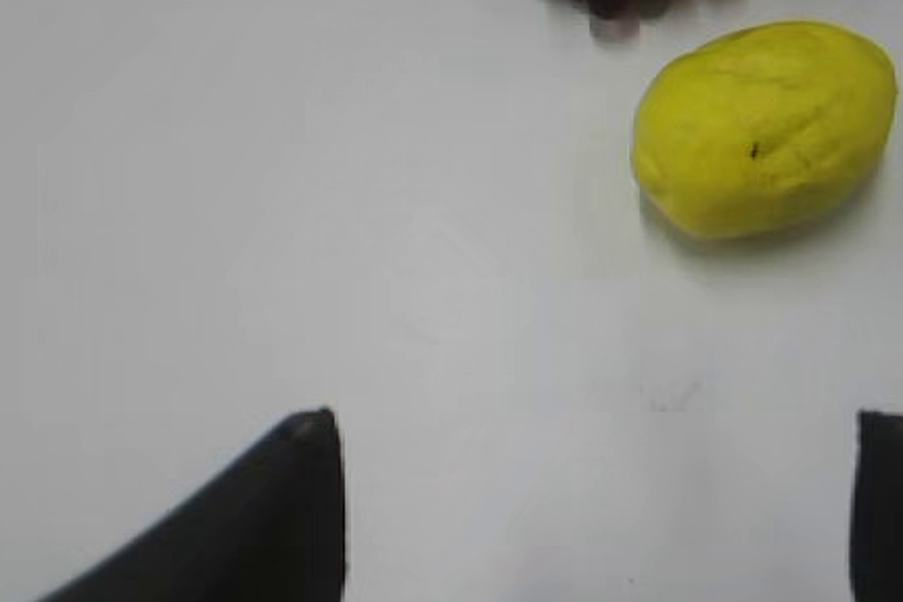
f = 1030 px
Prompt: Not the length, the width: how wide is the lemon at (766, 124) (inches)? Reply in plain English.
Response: Measured across, the lemon at (766, 124) comes to 2.8 inches.

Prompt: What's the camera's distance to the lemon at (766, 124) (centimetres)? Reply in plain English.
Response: The distance between the lens and the lemon at (766, 124) is 26.3 centimetres.

